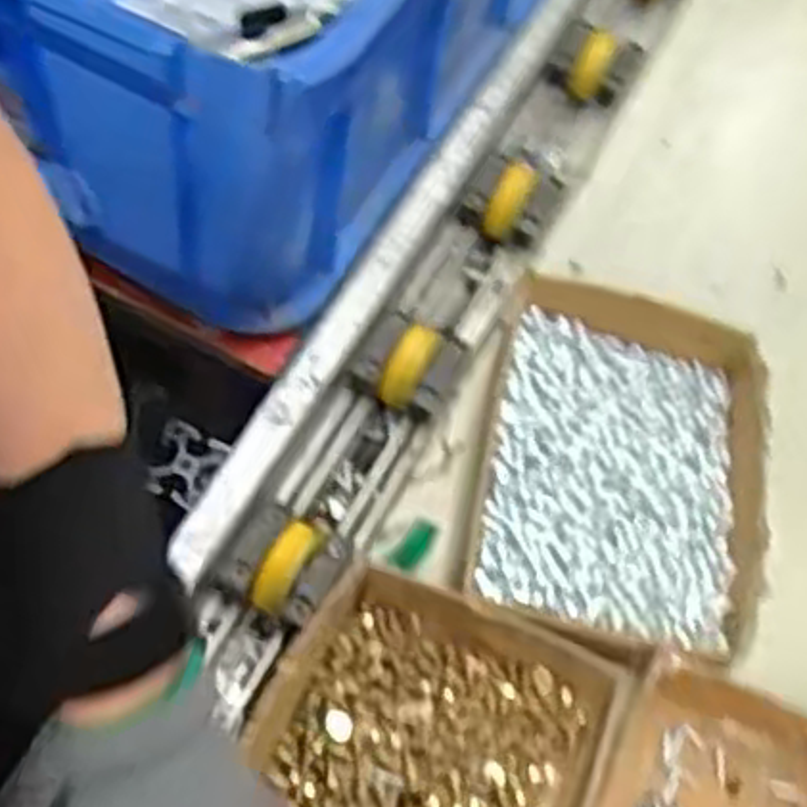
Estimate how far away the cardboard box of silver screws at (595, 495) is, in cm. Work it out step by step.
Edges: (654, 301), (585, 638)
Actual span ≈ 19.7 cm
Span in pixels = √((654 - 585)² + (638 - 301)²) = 344 px
Focal length ≈ 1230 px
Distance = focal length × actual span / span in pixels = 1230 × 19.7 / 344 = 70.4 cm
